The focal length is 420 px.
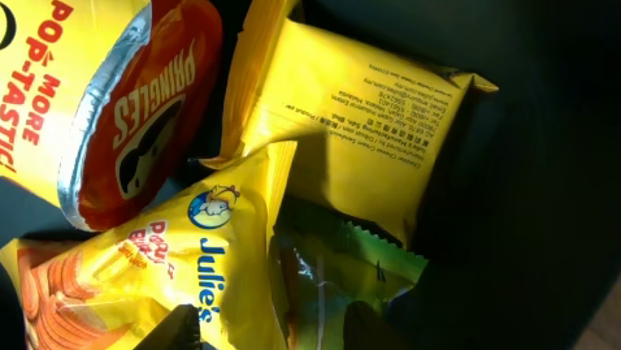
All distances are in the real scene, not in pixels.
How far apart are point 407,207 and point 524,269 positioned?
1.46 inches

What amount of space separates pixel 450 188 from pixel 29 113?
0.115 metres

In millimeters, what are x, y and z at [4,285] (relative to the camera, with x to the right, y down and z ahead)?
(-118, 43, 149)

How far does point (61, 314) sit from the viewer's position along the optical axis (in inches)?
4.44

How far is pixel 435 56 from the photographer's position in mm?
124

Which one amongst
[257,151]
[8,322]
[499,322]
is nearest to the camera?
[499,322]

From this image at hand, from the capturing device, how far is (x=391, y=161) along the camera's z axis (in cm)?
12.2

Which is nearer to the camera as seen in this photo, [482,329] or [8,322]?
[482,329]

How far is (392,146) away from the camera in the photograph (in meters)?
0.121

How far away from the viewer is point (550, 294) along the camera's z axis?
3.31 inches

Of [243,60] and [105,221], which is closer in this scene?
[105,221]

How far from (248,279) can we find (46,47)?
0.069 m

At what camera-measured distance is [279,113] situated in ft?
0.398

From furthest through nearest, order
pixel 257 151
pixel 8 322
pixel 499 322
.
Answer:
pixel 8 322, pixel 257 151, pixel 499 322

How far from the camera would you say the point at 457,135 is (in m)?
0.131

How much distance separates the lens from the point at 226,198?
0.349 ft

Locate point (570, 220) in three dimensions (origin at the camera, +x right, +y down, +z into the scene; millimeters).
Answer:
(53, 9, 91)

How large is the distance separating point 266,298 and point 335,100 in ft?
0.188

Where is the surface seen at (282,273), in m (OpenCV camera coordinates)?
(-0.008, 0.029, 0.121)

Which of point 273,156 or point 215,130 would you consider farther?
point 215,130

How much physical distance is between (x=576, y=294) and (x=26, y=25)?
0.374ft

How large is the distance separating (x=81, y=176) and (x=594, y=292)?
0.096 m

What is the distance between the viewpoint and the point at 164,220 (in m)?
0.104
